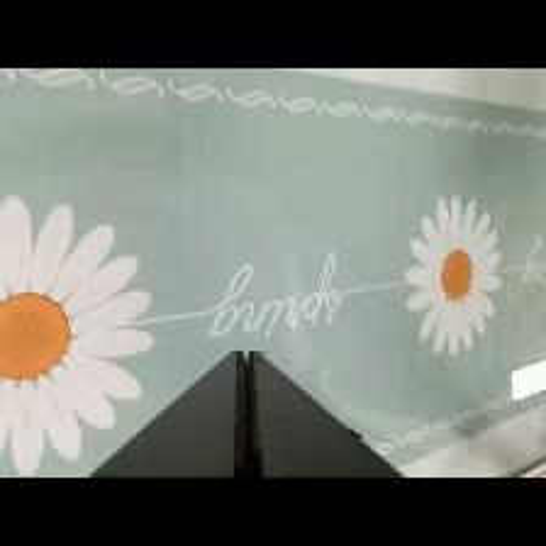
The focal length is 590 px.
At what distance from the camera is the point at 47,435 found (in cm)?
25.6

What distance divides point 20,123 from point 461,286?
325mm

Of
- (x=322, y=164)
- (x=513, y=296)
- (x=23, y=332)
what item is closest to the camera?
(x=23, y=332)

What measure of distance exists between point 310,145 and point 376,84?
0.231 ft

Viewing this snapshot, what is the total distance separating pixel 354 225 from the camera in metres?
0.364

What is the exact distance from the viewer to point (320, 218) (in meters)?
0.347

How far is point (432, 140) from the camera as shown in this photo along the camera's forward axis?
406 mm

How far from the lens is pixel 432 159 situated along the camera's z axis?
0.407 m

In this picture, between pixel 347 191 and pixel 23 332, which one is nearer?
pixel 23 332

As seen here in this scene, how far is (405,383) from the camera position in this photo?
0.403m

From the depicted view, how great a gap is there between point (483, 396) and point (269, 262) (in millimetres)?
244

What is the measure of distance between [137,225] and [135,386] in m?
0.077

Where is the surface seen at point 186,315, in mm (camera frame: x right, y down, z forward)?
(-34, 17, 294)

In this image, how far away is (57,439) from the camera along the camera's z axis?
0.847 ft

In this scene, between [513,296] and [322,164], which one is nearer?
[322,164]

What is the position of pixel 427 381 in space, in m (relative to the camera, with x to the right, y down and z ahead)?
(0.124, 0.071, 0.419)

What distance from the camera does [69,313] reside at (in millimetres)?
258

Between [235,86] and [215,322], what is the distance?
124 mm

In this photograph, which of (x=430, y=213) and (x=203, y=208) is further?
(x=430, y=213)

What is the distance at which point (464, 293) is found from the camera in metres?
0.439

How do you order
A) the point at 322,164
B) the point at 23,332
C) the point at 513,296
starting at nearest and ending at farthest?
the point at 23,332 < the point at 322,164 < the point at 513,296

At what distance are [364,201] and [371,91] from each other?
0.227 feet

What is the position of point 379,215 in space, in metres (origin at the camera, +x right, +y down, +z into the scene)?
(0.080, -0.043, 0.377)
